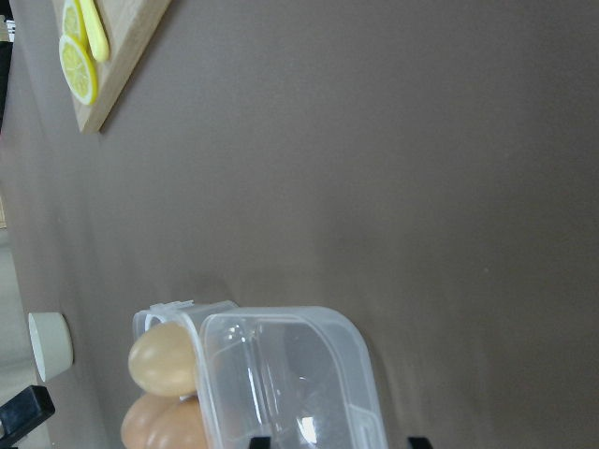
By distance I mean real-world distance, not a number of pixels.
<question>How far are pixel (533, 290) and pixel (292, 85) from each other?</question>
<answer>0.130 m</answer>
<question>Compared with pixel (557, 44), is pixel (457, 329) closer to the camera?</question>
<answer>no</answer>
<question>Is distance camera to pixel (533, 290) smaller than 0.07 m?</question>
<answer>no</answer>
